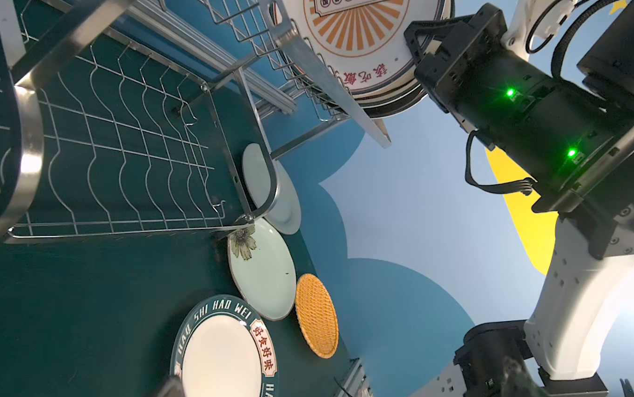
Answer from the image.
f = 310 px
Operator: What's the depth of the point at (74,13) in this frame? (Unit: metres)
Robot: It's about 0.196 metres away.
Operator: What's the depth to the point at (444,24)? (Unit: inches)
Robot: About 10.1 inches.
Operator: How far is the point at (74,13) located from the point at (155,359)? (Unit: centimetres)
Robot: About 33.1 centimetres, straight-line.
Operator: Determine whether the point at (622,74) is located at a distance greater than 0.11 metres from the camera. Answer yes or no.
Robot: Yes.
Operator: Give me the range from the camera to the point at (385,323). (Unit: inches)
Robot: 32.3 inches or so.
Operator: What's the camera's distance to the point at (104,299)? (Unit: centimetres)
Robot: Estimated at 35.7 centimetres.
